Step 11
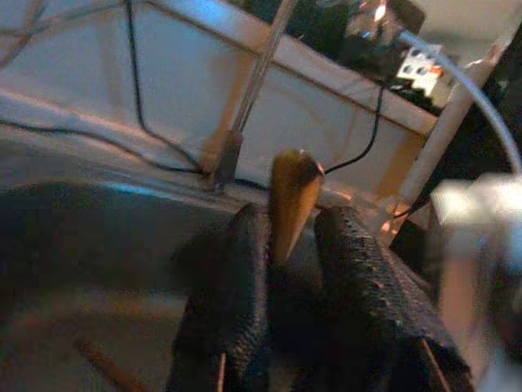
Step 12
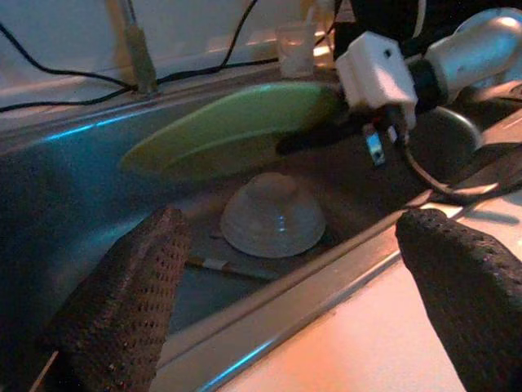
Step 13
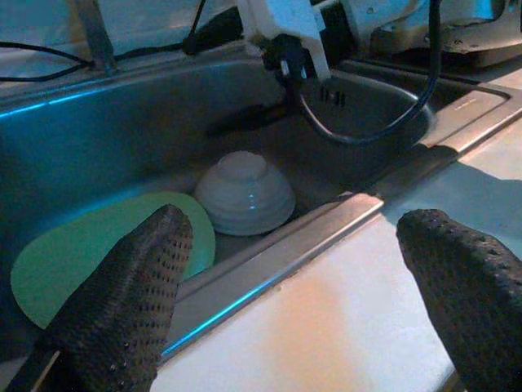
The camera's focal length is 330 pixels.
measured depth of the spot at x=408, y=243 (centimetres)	9.4
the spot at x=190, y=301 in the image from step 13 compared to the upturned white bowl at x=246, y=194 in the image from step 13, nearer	spot at x=190, y=301 in the image from step 13
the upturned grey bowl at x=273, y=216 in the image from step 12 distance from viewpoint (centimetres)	45.7
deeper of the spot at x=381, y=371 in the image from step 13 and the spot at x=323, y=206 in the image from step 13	spot at x=323, y=206 in the image from step 13
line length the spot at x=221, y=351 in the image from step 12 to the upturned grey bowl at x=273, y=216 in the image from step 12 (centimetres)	32.4
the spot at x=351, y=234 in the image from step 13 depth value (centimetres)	18.3
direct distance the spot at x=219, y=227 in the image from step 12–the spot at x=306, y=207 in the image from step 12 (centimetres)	13.3
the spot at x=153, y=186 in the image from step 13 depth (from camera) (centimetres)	49.6
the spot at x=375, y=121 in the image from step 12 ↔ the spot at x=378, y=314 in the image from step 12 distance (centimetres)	13.9
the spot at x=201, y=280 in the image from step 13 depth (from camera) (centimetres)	15.8
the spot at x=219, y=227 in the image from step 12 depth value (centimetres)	48.9
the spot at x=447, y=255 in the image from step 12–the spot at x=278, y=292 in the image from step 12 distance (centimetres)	9.6
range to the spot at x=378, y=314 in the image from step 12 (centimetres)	15.1
